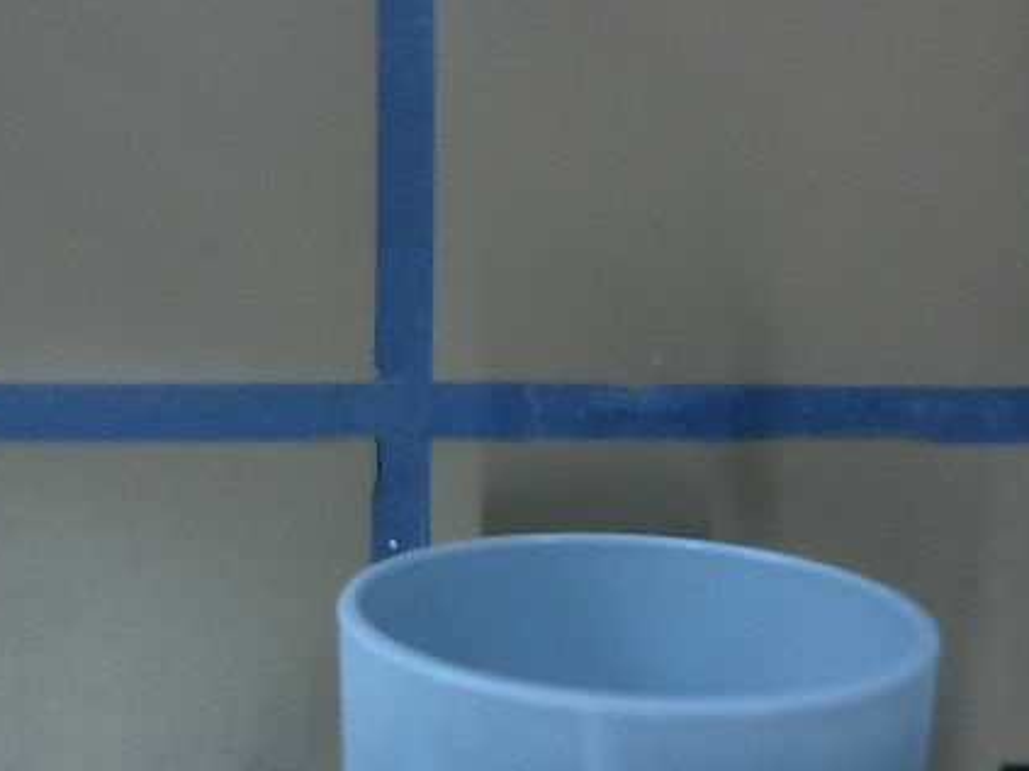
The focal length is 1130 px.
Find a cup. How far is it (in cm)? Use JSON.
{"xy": [638, 750], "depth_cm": 12.0}
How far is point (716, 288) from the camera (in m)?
0.20
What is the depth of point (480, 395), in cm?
19.5
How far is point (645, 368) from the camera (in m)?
0.20
